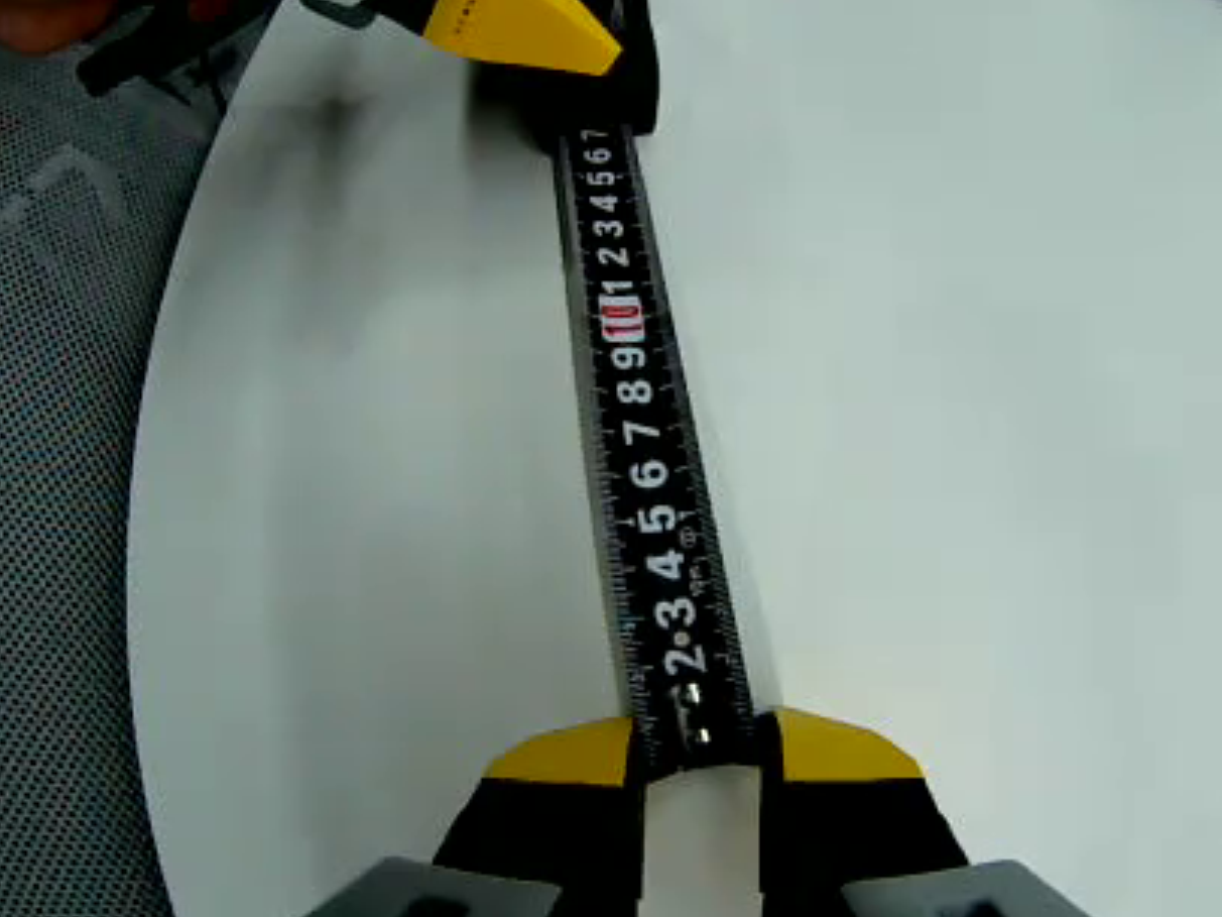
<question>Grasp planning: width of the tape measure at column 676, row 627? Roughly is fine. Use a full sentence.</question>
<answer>Width-wise, the tape measure at column 676, row 627 comes in at 2 centimetres.</answer>
